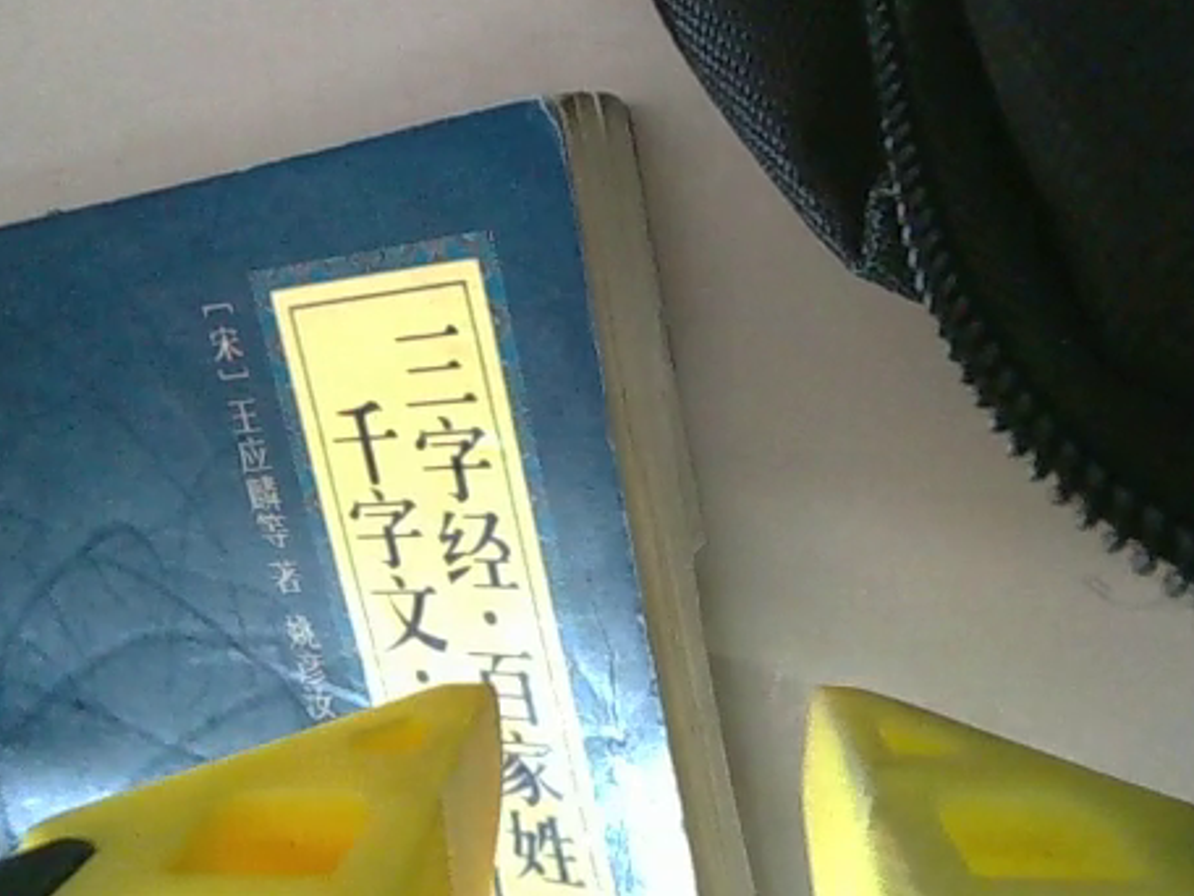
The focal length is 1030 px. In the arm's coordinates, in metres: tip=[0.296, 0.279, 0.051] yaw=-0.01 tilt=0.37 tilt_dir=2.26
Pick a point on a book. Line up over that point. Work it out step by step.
Book: at (218, 465)
Spot straight below the gripper: (717, 602)
Offset right in the image: about -0.062 m
Offset up in the image: about 0.015 m
Image right, in the arm's axes = (cos(yaw), sin(yaw)) = (cos(-0.01), sin(-0.01)) = (1.000, -0.010)
Image up, in the arm's axes = (-sin(yaw), cos(yaw)) = (0.010, 1.000)
Move = offset right * image right + offset up * image up = -0.062 * (1.000, -0.010) + 0.015 * (0.010, 1.000) = (-0.062, 0.016) m
New position = tip + move = (0.296, 0.279) + (-0.062, 0.016) = (0.234, 0.295) m
Length of the move = sqrt((-0.062)^2 + 0.016^2) = 0.064 m
Lined up before the move (within 0.02 m)? 0.064 >= 0.02, so no
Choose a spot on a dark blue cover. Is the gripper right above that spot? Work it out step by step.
Dark blue cover: at (14, 394)
Spot straight below the gripper: (717, 602)
Offset right in the image: about -0.095 m
Offset up in the image: about 0.022 m
Image right, in the arm's axes = (cos(yaw), sin(yaw)) = (cos(-0.01), sin(-0.01)) = (1.000, -0.010)
Image up, in the arm's axes = (-sin(yaw), cos(yaw)) = (0.010, 1.000)
Move = offset right * image right + offset up * image up = -0.095 * (1.000, -0.010) + 0.022 * (0.010, 1.000) = (-0.095, 0.023) m
New position = tip + move = (0.296, 0.279) + (-0.095, 0.023) = (0.201, 0.302) m
Length of the move = sqrt((-0.095)^2 + 0.023^2) = 0.098 m
Lined up (within 0.02 m)? 0.098 >= 0.02, so no
